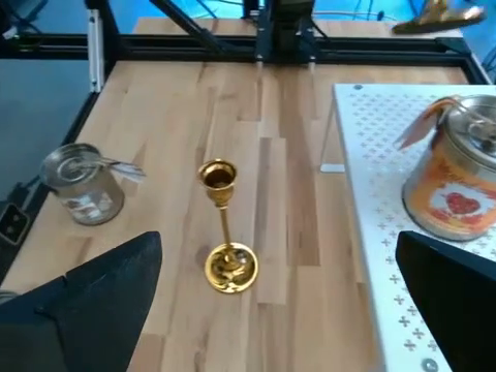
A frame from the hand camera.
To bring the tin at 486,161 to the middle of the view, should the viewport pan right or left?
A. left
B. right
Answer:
B.
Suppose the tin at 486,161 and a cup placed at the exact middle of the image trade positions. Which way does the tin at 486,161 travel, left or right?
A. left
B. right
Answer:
A.
